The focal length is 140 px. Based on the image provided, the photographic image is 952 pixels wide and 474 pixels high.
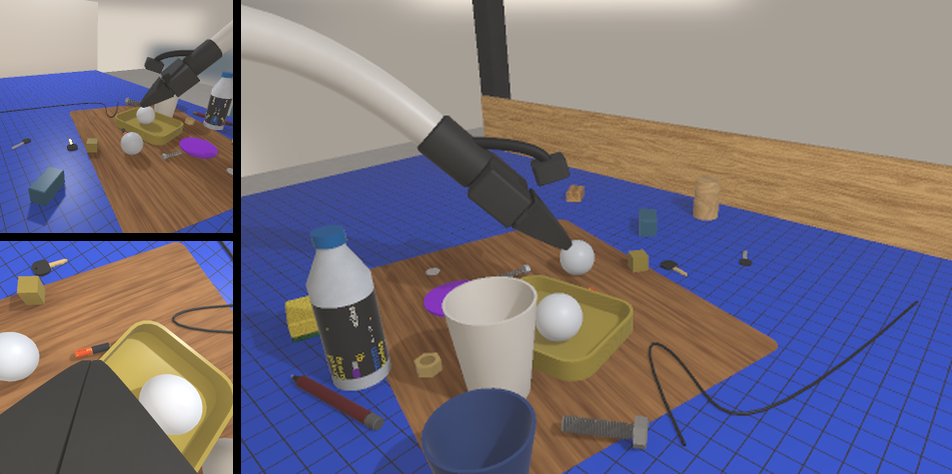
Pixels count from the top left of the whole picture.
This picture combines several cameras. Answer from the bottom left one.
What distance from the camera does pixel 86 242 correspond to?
0.231 meters

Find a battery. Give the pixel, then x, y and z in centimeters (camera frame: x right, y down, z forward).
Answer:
(92,350), at (-3.0, -0.9, 17.6)

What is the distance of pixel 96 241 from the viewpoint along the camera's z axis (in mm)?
234

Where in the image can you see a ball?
(172,403)

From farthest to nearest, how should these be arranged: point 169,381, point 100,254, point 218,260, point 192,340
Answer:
point 218,260, point 100,254, point 192,340, point 169,381

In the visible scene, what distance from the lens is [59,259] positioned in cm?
21.7

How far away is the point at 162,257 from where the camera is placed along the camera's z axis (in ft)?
0.783

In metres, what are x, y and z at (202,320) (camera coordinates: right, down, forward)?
(0.123, -0.054, 0.217)

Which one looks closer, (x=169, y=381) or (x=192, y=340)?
(x=169, y=381)

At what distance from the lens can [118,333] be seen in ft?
0.647

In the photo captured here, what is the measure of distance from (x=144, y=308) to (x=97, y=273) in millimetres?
90

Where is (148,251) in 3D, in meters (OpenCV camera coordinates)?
(0.051, -0.173, 0.239)

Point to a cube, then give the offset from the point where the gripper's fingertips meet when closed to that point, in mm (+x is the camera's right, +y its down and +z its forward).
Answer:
(31, 290), offset (-90, -89, 79)

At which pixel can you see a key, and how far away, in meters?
(45, 266), 0.207 meters

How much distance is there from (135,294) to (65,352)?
133 mm

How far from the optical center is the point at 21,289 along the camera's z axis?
0.557ft

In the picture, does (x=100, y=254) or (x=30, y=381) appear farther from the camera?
(x=100, y=254)

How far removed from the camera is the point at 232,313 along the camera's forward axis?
0.226 m

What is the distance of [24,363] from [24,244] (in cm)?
20.8

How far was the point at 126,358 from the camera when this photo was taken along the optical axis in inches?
7.32

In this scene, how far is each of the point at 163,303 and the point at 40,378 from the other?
198 millimetres
